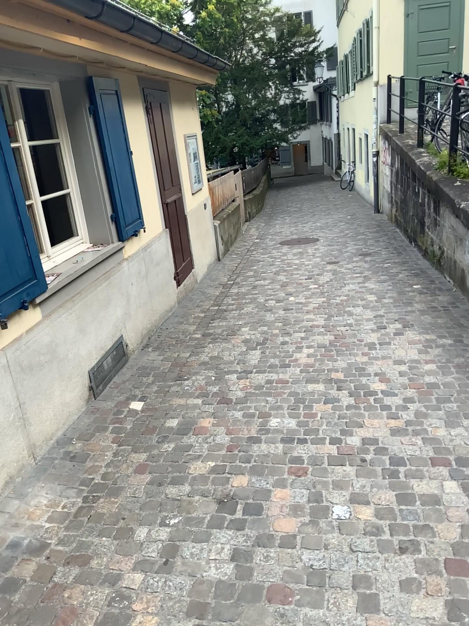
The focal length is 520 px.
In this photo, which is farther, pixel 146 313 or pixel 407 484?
pixel 146 313

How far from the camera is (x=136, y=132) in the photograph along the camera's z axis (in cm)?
492

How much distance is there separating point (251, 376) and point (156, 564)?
185cm

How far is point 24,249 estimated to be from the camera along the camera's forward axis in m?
2.86

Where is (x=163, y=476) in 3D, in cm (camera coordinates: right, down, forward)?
(-36, 89, 270)

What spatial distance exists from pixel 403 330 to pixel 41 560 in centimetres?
324

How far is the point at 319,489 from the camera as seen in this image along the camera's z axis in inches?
96.9

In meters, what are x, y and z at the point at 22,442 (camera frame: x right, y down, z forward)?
(-1.11, 0.72, 2.74)

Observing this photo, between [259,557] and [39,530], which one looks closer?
[259,557]

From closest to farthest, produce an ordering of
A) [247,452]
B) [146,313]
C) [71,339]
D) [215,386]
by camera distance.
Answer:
[247,452], [71,339], [215,386], [146,313]

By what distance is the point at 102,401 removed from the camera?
363 centimetres

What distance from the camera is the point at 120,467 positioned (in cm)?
282

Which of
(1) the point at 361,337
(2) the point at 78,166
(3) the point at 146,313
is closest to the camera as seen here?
(2) the point at 78,166

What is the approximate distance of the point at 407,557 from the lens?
6.57 feet

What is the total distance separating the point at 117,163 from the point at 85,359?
179 cm

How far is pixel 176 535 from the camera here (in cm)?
226

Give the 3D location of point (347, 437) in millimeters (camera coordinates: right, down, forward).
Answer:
(628, 728, 2875)

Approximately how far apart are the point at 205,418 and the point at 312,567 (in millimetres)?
1396

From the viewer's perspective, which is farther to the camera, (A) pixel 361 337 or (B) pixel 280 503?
(A) pixel 361 337

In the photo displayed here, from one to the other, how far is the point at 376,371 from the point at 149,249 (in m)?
2.47

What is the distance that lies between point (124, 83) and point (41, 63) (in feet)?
3.83

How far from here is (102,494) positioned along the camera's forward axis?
8.54ft

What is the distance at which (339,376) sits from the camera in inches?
144
